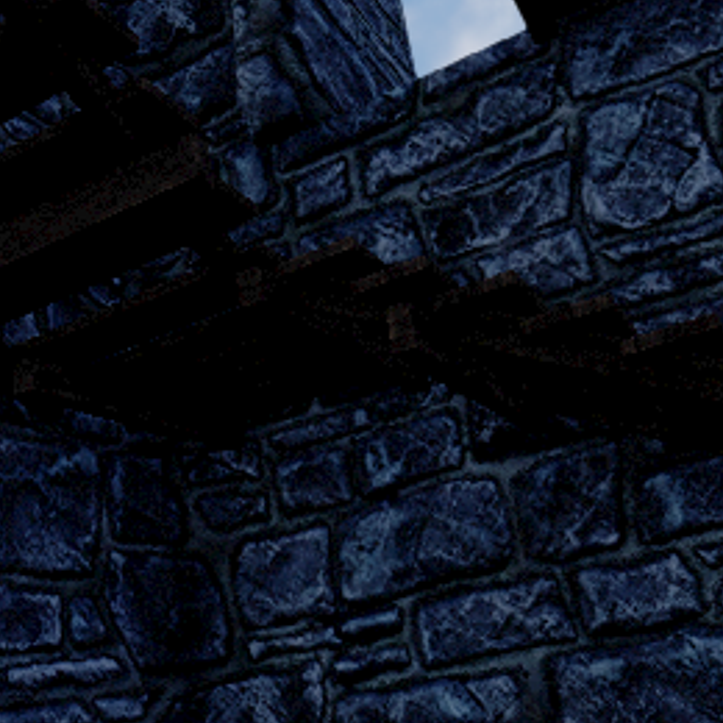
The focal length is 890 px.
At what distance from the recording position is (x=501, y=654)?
15.5ft

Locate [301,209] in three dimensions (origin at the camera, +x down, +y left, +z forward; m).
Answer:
(-0.97, 0.37, 6.12)

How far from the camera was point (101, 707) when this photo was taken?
4.93 m

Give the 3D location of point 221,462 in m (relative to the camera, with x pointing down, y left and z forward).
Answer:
(0.70, 0.91, 5.94)

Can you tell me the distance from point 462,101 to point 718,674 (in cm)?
369

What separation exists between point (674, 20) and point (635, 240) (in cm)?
129

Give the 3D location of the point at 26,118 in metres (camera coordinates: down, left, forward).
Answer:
(-1.50, 2.10, 6.07)

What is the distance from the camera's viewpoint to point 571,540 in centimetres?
469

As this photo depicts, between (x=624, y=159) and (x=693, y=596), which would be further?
(x=624, y=159)

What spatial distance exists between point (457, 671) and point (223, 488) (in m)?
2.00

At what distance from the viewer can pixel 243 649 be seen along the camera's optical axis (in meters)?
5.51

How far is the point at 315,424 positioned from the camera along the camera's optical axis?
5.66 metres

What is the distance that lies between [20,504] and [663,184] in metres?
3.94

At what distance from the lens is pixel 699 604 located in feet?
14.1

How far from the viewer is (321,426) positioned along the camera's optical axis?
564cm

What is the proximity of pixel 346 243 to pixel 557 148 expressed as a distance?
2119mm

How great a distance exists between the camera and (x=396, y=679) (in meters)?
4.97

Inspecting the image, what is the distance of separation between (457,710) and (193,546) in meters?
2.05

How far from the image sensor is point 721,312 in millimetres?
4622
